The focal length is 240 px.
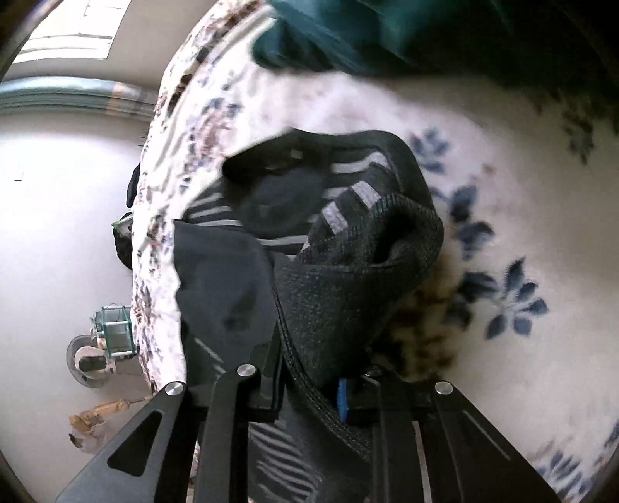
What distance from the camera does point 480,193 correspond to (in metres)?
0.14

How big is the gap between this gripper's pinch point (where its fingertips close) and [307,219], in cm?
13.0

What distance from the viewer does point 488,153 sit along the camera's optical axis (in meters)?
0.13

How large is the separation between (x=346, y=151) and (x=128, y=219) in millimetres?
1887

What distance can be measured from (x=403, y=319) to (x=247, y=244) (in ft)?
0.66

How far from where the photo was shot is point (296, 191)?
0.24 metres

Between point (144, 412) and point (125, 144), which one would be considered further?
point (125, 144)

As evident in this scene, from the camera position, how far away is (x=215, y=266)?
1.102 feet

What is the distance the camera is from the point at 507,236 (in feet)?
0.41

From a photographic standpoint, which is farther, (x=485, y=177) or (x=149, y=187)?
(x=149, y=187)

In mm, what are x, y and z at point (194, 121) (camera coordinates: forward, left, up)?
(412, 250, 312)

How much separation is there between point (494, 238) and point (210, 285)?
1.187 feet

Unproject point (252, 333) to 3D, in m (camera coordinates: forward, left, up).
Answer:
(0.284, 0.070, -0.091)

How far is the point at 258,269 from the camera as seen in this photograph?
0.27 meters

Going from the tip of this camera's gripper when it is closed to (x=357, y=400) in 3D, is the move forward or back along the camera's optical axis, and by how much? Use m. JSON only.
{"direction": "back", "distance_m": 0.066}

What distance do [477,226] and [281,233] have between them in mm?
192

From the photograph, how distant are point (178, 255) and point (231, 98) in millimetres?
310

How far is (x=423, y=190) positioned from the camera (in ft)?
0.47

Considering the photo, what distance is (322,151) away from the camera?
0.21 meters

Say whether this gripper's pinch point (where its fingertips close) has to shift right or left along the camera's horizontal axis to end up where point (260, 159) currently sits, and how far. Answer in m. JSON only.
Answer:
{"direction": "left", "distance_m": 0.058}

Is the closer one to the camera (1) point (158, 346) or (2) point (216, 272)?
(2) point (216, 272)

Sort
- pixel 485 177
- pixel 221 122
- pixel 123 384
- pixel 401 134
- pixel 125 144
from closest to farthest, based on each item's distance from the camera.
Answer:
pixel 485 177 → pixel 401 134 → pixel 221 122 → pixel 123 384 → pixel 125 144

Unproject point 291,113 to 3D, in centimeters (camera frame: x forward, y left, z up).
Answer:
(24.0, 1.9, 17.6)

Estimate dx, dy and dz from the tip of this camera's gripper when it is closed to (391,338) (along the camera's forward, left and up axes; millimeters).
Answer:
(52, -69, -27)

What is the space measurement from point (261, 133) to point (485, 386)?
14.35 inches

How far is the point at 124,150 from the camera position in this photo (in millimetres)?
1532

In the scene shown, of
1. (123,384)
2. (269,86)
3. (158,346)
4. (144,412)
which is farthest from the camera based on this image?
(123,384)
